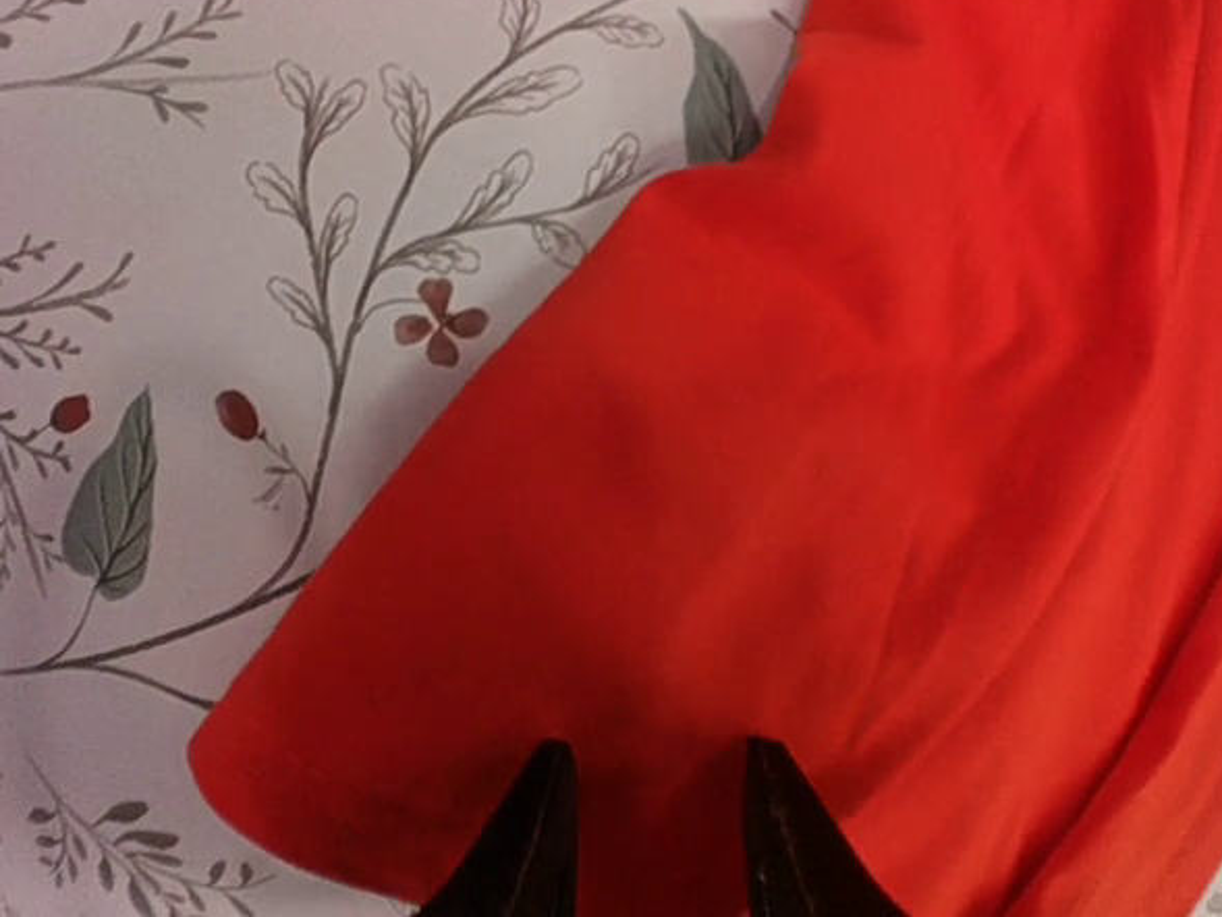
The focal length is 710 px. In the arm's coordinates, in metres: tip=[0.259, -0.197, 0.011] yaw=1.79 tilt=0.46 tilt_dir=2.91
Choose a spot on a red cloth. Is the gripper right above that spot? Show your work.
Red cloth: at (905, 455)
Going straight down, the gripper lands at: (653, 753)
Gap right in the image ~ 0.041 m
Gap up in the image ~ 0.043 m
Image right, in the arm's axes = (cos(yaw), sin(yaw)) = (cos(1.79), sin(1.79)) = (-0.217, 0.976)
Image up, in the arm's axes = (-sin(yaw), cos(yaw)) = (-0.976, -0.217)
Move = gap right * image right + gap up * image up = 0.041 * (-0.217, 0.976) + 0.043 * (-0.976, -0.217) = (-0.051, 0.031) m
Goal = tip + move = (0.259, -0.197) + (-0.051, 0.031) = (0.208, -0.166) m
Length of the move = sqrt((-0.051)**2 + 0.031**2) = 0.060 m
Lined up (within 0.02 m)? 0.060 >= 0.02, so no
